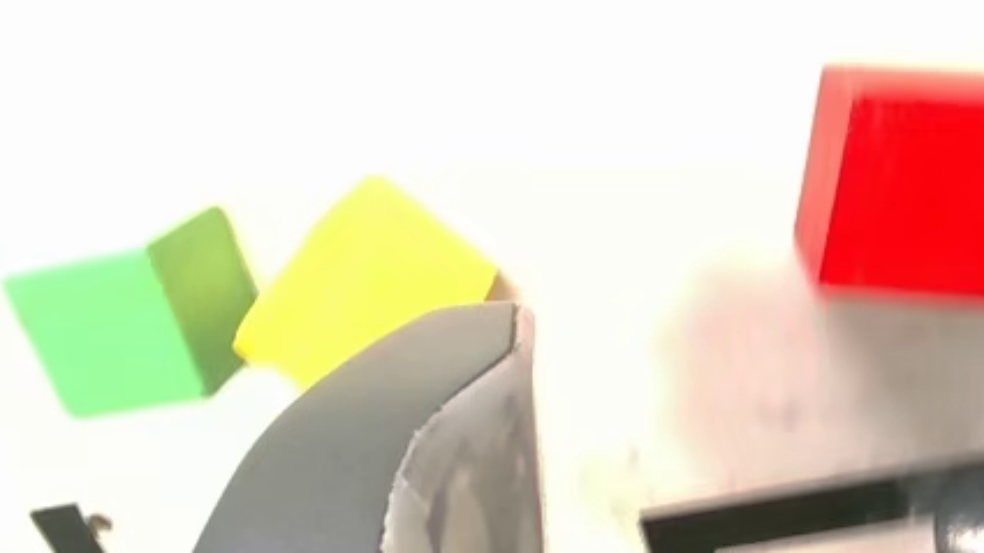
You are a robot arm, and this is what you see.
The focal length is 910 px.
### For the red cube @ column 931, row 165, the stationary target, which direction must the yellow cube @ column 376, row 267 be moved horizontally in the image?
right

### To put the red cube @ column 931, row 165 at the yellow cube @ column 376, row 267, which way in the frame must it move? Answer with up or down.
down

### width of the green cube @ column 133, row 327 less than 7.6 cm? (yes/no)
yes

### To reach the red cube @ column 931, row 165, does the green cube @ column 133, row 327 need to go left or right, judging by the image?
right

### On the screen, to get to the green cube @ column 133, row 327, which vertical direction does the red cube @ column 931, row 165 need to take?
down

